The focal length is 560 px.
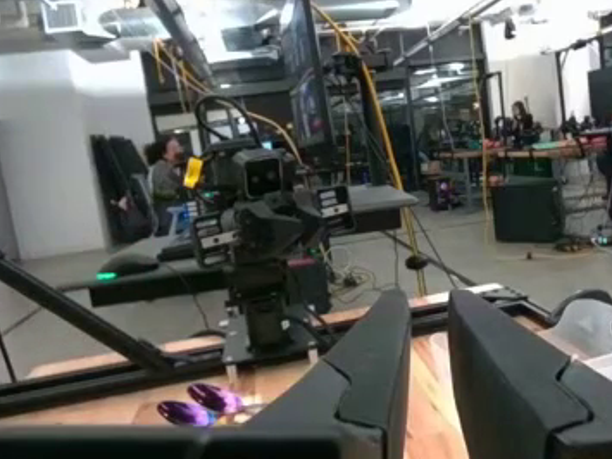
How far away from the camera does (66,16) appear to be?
5060 mm

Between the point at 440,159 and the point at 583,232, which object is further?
the point at 440,159

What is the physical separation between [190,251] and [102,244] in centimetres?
503.0

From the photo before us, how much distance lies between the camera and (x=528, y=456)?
65 mm

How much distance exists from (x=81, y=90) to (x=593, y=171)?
16.243 feet

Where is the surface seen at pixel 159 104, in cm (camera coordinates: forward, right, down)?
(577.2, -142.7, -124.5)

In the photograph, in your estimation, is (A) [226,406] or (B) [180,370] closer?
(A) [226,406]

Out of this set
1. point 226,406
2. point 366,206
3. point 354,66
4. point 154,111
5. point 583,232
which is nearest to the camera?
point 226,406

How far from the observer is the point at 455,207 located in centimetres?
596.5

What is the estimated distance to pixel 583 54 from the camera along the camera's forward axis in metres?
5.13

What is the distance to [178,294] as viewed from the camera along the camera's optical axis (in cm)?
121.7

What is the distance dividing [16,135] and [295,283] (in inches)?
234.32

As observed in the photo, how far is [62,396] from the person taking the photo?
0.75 m

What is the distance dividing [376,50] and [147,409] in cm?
512.7

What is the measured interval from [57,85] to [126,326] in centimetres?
526.9

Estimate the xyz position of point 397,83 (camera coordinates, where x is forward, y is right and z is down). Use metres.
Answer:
(5.573, 0.934, -1.476)

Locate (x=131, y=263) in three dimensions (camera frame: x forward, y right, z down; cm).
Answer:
(123.4, -35.8, 6.9)

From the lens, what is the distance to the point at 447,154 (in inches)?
219.66

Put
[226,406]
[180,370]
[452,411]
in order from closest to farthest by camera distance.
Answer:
[452,411], [226,406], [180,370]

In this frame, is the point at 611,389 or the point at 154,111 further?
the point at 154,111

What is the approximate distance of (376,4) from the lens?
5232 millimetres

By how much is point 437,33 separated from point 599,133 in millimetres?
1873

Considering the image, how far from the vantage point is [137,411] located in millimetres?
686
